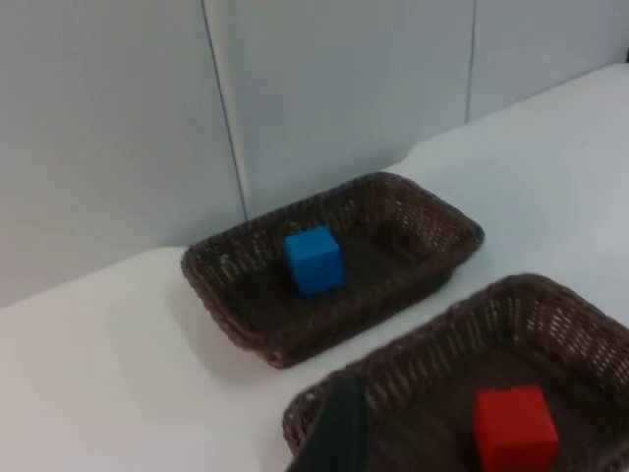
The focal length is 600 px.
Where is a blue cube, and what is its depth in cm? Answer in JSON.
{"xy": [313, 251], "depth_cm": 63.1}
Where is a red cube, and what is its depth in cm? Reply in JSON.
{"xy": [514, 428], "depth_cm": 45.3}
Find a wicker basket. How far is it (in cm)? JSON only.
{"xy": [403, 240], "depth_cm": 72.1}
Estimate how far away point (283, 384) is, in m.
0.584
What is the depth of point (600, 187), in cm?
79.8
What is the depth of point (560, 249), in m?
0.706
